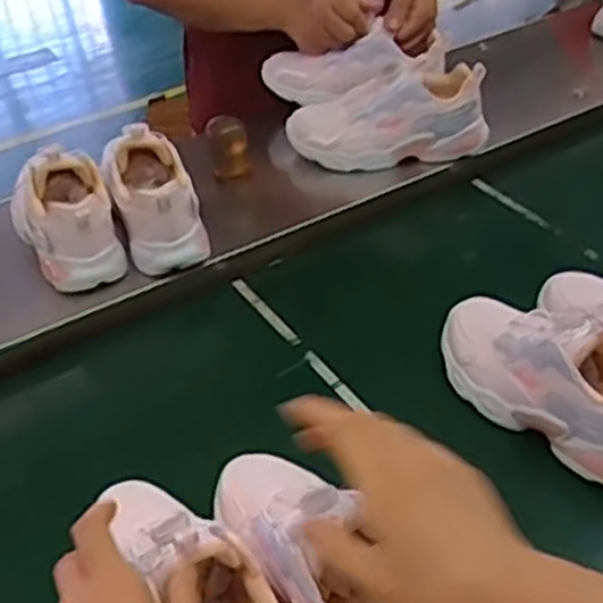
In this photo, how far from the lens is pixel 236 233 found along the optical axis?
0.974 metres

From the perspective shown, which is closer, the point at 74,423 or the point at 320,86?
the point at 74,423

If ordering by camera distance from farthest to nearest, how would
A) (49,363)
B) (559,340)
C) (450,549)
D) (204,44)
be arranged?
1. (204,44)
2. (49,363)
3. (559,340)
4. (450,549)

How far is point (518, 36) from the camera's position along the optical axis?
1.834 m

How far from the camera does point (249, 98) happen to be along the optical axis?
1.135 m

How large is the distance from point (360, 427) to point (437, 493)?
1.94 inches

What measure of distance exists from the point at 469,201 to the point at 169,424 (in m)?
0.431

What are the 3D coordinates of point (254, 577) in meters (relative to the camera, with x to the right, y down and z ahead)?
(-0.028, 0.163, 0.493)

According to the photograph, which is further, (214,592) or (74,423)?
(74,423)

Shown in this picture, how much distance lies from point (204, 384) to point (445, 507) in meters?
0.407

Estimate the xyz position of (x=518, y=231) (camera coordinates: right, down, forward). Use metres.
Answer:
(0.239, -0.078, 0.914)

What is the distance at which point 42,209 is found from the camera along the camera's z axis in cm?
77.2

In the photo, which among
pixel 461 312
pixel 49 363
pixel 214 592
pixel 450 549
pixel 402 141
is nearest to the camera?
pixel 450 549

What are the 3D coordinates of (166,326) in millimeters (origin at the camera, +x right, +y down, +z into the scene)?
(-131, 24, 814)

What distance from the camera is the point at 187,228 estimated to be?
78.7cm

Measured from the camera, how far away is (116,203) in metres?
0.815

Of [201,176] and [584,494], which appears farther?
[201,176]

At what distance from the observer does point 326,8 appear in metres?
0.938

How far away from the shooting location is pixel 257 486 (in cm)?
57.4

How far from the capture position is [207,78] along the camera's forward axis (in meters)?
1.151

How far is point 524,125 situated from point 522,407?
1.430m

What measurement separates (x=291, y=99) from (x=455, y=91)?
0.643 ft

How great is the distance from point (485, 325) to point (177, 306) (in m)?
0.305
